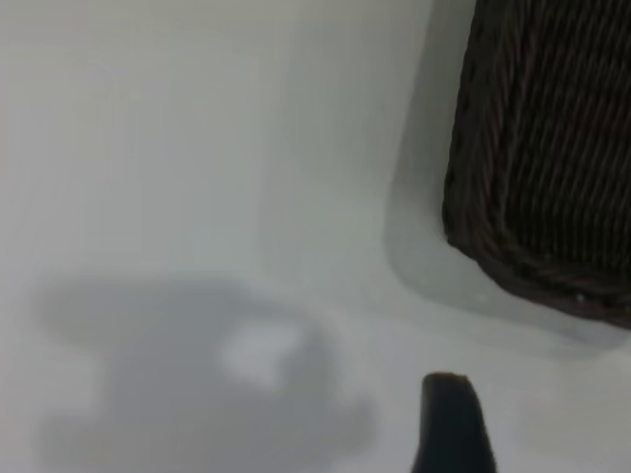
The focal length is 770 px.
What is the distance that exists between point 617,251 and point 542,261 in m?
0.122

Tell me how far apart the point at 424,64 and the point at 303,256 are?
0.408ft

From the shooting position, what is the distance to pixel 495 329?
0.409 meters

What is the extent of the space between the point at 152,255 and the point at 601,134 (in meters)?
0.242

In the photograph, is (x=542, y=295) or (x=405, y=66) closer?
(x=542, y=295)

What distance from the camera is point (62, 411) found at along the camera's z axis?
37.2 centimetres

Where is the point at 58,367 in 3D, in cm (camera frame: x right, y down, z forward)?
(-12.2, 6.3, 37.4)

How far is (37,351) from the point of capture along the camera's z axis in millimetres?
373

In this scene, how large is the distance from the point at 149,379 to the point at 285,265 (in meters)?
0.087

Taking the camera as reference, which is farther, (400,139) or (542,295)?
(400,139)

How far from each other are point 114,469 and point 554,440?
0.225 metres

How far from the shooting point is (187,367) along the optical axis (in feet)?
1.255

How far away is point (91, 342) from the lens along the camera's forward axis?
377 mm

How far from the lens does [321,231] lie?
0.400 metres

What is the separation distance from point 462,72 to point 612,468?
0.745ft

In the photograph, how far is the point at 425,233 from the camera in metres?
0.409

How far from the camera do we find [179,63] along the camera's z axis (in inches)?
15.72

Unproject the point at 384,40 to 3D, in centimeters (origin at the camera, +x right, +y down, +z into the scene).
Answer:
(3.7, -10.5, 41.7)

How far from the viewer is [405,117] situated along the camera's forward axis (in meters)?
0.414

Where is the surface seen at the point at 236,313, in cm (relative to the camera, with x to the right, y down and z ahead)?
(-4.0, 3.9, 38.9)
